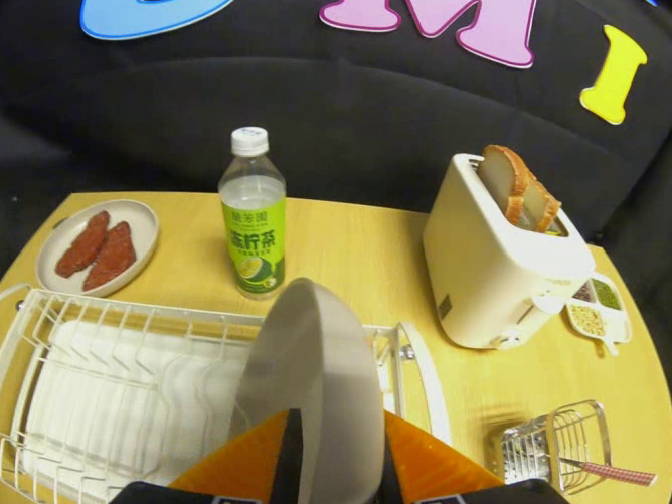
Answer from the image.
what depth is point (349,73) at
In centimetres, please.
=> 42 centimetres
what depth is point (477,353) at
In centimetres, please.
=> 34 centimetres
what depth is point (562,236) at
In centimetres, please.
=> 28 centimetres
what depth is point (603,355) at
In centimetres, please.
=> 34 centimetres
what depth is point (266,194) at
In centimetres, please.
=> 28 centimetres
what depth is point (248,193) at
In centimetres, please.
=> 28 centimetres
